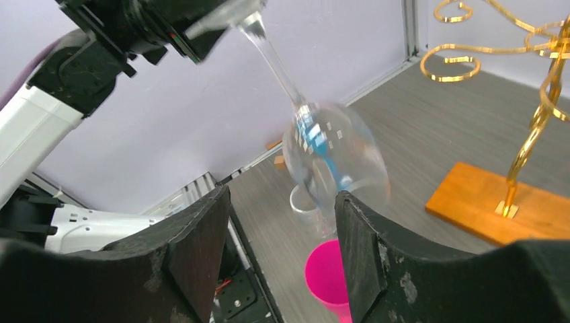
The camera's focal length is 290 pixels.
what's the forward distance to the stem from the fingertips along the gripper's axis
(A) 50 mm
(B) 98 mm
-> (B) 98 mm
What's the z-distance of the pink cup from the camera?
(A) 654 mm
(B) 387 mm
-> (B) 387 mm
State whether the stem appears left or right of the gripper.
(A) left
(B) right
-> (A) left
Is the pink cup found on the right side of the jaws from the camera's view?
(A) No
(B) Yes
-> (B) Yes
